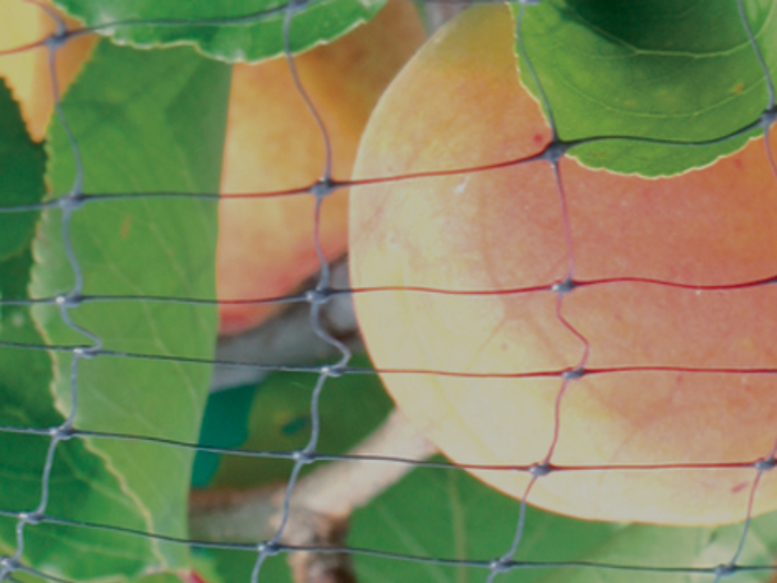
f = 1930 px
Is the green leaf at pixel 138,270 or is the ripe peach at pixel 625,299 the farther one from the camera? Answer in a sentence.
As for the green leaf at pixel 138,270 and the ripe peach at pixel 625,299, the farther away is the green leaf.
